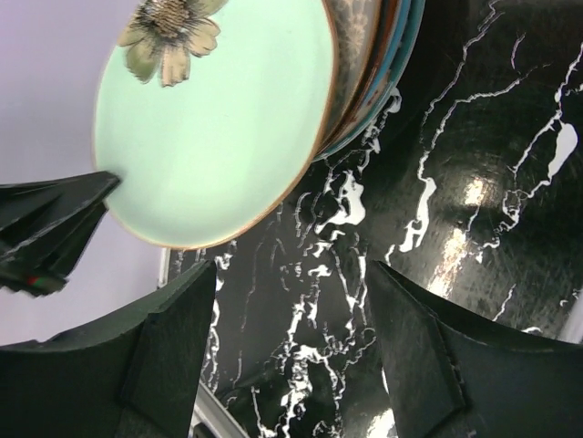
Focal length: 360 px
Find the depth of the plate located at (205, 134). Answer: 23.0cm
teleop check: sideways distance from claw to the plate located at (205, 134)? Answer: Left by 5.6cm
